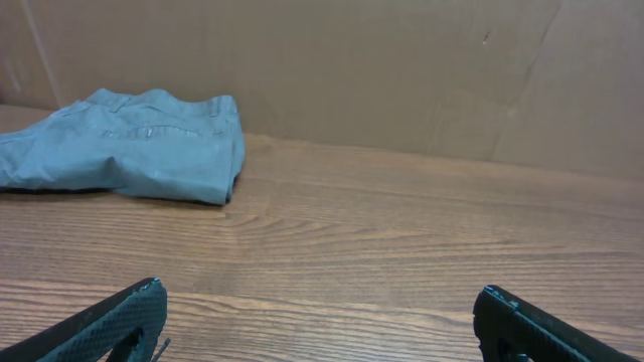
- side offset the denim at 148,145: 229 mm left
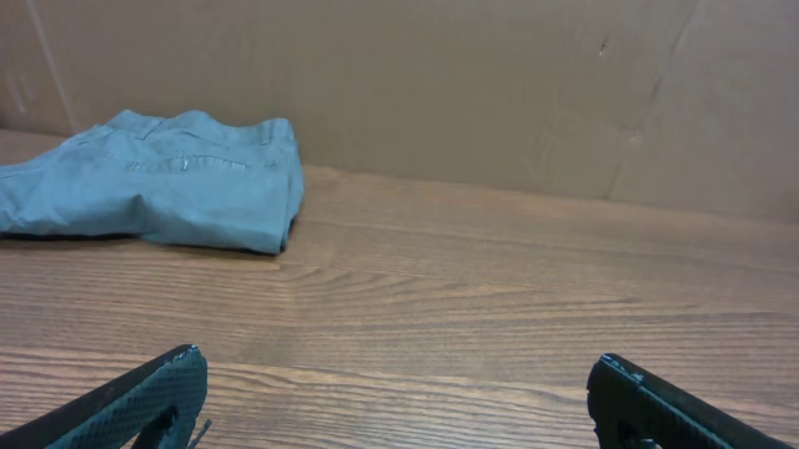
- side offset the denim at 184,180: 229 mm left
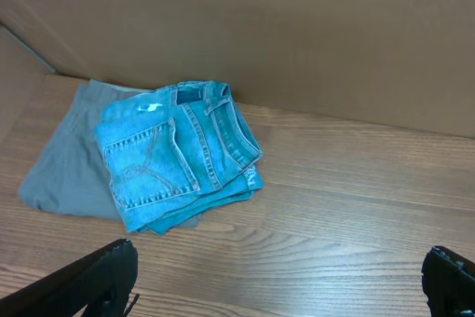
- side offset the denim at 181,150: 164 mm left
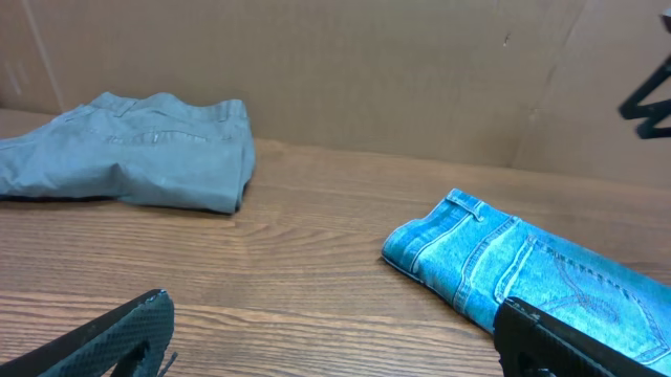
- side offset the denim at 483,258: 152 mm right
